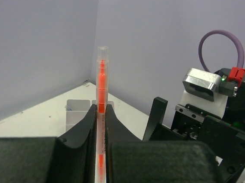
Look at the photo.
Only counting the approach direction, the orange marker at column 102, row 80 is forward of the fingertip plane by 1.2 cm.
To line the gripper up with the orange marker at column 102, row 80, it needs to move 0.2 cm right.
